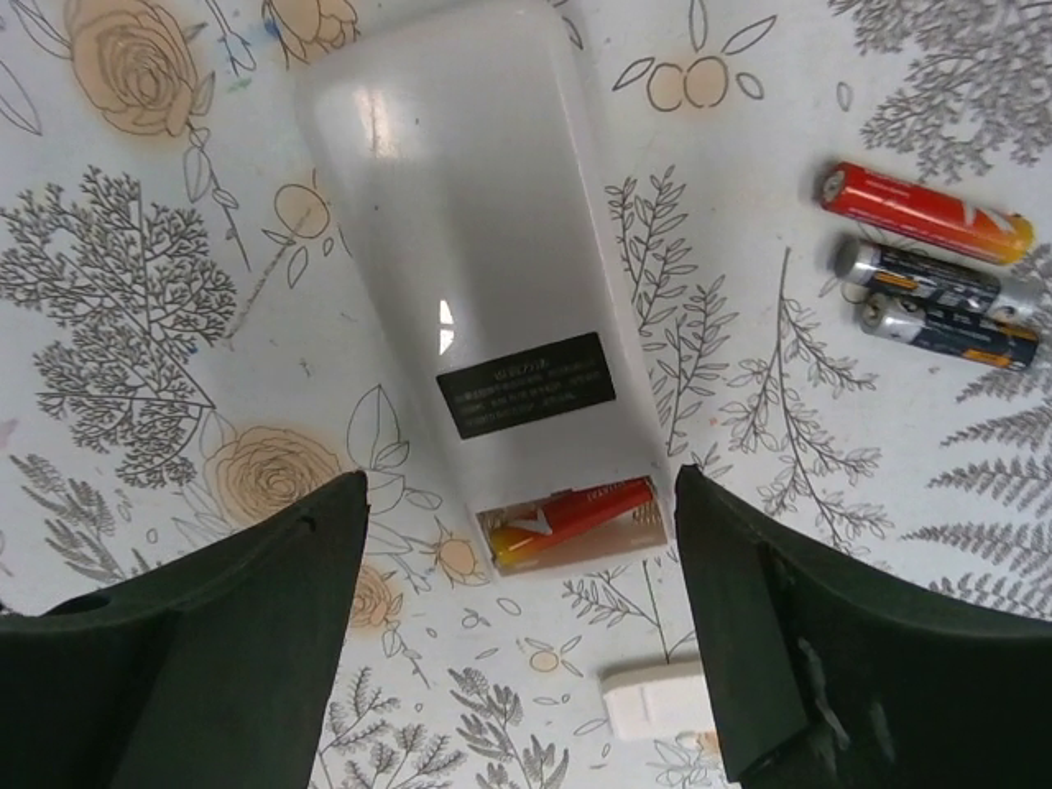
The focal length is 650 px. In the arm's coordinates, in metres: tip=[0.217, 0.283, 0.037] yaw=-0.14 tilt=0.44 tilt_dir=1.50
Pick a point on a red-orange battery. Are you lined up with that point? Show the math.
Red-orange battery: pixel (908, 209)
Spot straight below the gripper: (521, 470)
Gap right in the picture ≈ 0.079 m
Gap up in the picture ≈ 0.061 m
Picture right, in the arm's axes = (cos(yaw), sin(yaw)) = (cos(-0.14), sin(-0.14)) = (0.990, -0.140)
Picture up, in the arm's axes = (-sin(yaw), cos(yaw)) = (0.140, 0.990)
Move = gap right * picture right + gap up * picture up = 0.079 * (0.990, -0.140) + 0.061 * (0.140, 0.990) = (0.087, 0.049) m
New position = tip + move = (0.217, 0.283) + (0.087, 0.049) = (0.304, 0.332) m
Length of the move = sqrt(0.087^2 + 0.049^2) = 0.100 m
Lined up (within 0.02 m)? 0.100 >= 0.02, so no
